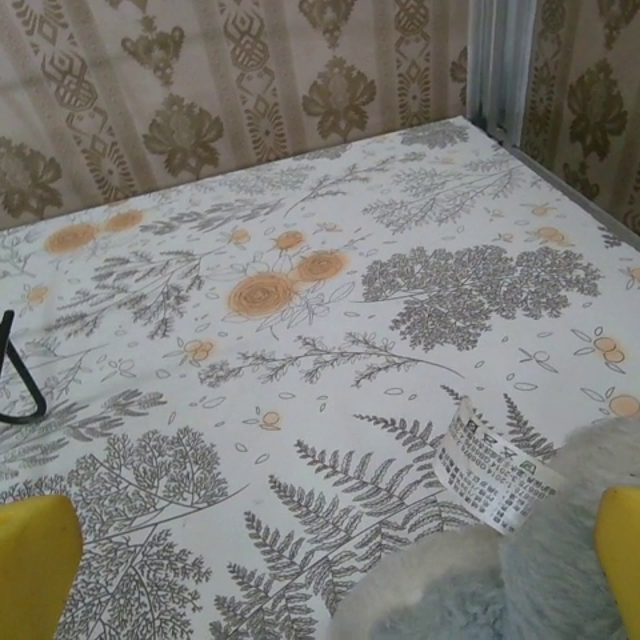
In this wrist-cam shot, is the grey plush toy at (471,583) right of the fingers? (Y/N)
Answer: Y
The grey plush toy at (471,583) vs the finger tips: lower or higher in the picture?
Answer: lower
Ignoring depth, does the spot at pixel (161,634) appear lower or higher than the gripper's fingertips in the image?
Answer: lower
